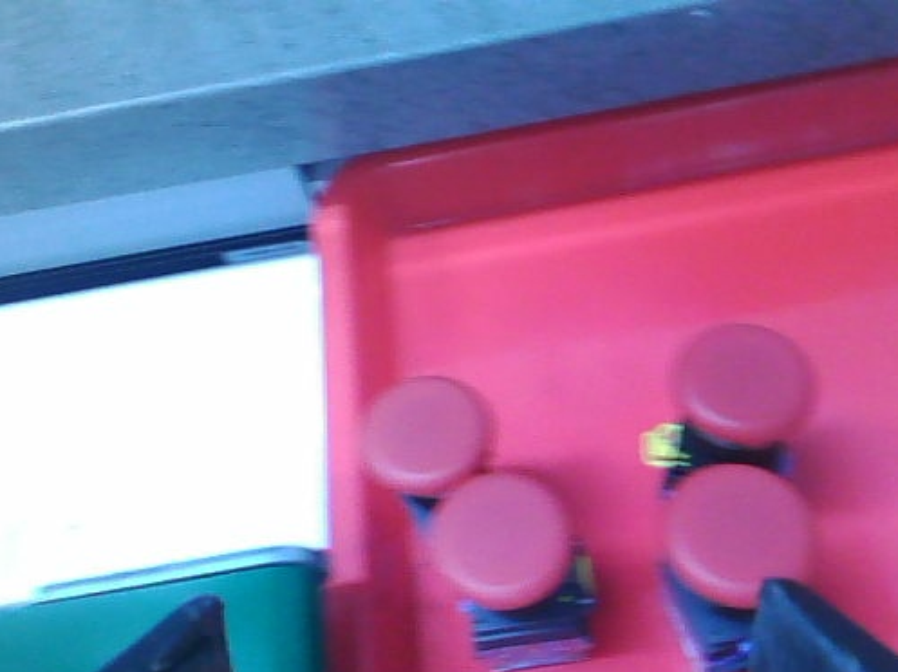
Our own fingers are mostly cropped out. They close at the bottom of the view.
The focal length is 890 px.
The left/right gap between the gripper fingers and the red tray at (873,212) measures 15.4 centimeters right.
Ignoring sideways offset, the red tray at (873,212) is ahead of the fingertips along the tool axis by 27.5 centimeters.
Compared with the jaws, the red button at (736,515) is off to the right.
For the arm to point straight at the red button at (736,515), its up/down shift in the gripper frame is 3.3 centimeters down.
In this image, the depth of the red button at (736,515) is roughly 22.6 centimeters.
